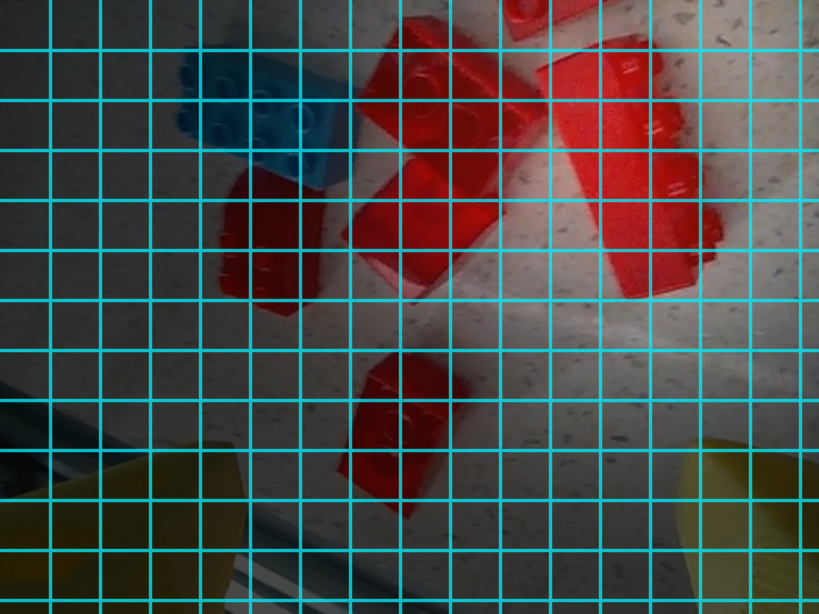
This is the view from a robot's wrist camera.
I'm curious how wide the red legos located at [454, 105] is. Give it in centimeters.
4.8 centimetres
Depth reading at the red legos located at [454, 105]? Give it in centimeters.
20.5 centimetres
